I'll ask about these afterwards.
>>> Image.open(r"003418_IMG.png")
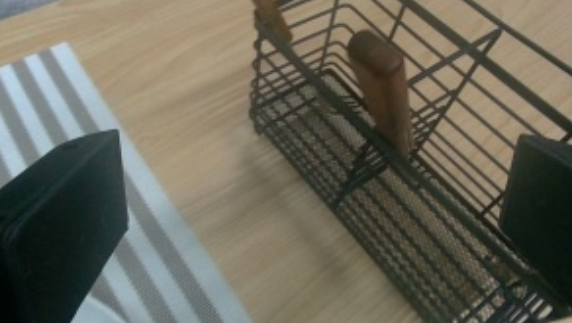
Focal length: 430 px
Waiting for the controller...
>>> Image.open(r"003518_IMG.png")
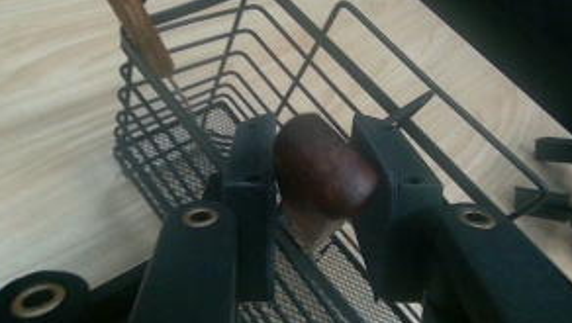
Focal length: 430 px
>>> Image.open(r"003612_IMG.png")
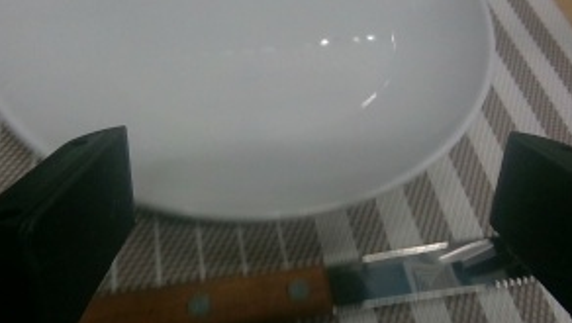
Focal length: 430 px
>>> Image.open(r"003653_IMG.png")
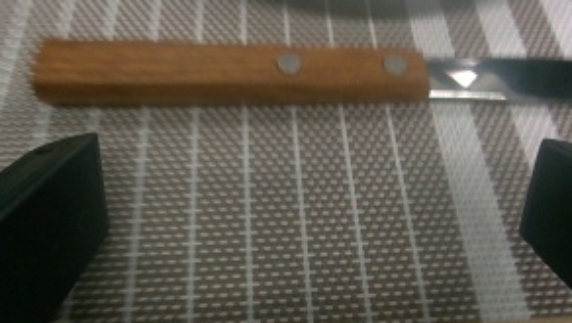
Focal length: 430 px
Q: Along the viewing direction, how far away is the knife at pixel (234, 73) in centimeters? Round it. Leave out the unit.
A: 10
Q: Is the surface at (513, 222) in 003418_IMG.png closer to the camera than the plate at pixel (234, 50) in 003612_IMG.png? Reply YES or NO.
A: YES
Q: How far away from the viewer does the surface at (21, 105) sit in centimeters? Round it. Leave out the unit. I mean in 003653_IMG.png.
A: 11
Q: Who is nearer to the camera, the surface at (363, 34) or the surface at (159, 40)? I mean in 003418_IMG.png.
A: surface at (363, 34)
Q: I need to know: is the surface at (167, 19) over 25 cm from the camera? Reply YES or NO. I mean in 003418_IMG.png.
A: YES
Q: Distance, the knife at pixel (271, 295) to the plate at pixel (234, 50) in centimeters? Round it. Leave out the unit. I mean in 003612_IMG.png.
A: 10
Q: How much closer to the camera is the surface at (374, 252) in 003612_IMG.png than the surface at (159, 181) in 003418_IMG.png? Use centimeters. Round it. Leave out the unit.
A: 17
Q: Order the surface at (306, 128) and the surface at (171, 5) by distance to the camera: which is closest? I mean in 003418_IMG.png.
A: surface at (306, 128)
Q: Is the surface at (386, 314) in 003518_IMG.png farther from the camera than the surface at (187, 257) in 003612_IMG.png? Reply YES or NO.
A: YES
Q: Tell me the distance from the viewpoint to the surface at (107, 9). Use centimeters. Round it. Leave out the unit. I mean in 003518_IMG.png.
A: 33
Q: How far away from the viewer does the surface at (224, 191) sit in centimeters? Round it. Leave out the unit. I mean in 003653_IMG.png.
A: 10
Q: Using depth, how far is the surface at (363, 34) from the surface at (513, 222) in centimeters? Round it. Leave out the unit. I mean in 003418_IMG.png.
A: 6
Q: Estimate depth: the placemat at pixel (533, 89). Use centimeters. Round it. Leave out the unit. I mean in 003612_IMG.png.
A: 18
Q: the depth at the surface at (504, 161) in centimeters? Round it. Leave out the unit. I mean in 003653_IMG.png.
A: 11
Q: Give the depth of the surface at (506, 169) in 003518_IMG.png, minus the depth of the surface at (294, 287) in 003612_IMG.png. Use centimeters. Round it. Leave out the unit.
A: 28
